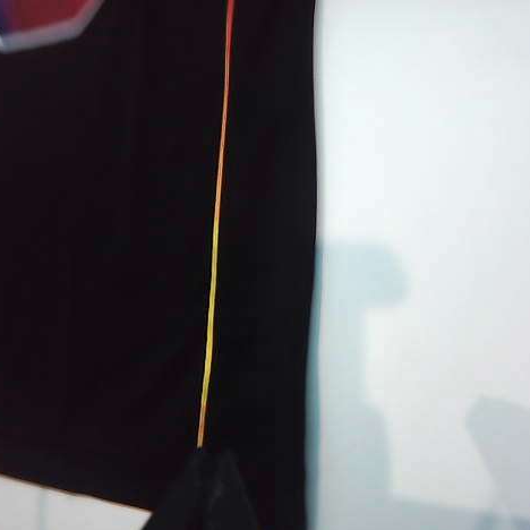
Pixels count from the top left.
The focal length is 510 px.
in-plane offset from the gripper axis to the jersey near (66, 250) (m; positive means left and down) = [0.09, 0.04]
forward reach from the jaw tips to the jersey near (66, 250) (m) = 0.16
